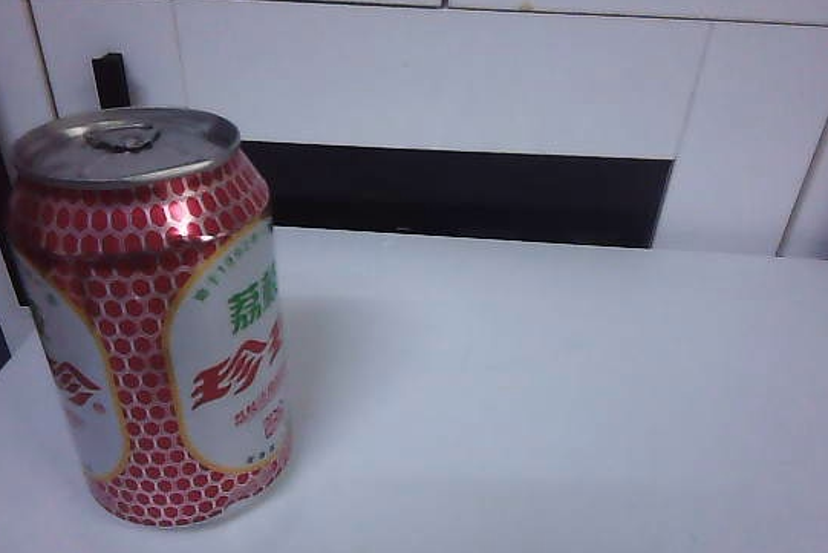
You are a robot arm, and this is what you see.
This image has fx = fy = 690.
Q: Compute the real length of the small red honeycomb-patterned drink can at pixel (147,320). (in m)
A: 0.12 metres
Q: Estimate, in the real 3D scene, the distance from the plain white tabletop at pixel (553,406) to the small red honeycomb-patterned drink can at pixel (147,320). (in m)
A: 0.16 metres
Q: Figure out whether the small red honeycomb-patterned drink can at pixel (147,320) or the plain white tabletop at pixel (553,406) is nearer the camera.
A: the small red honeycomb-patterned drink can
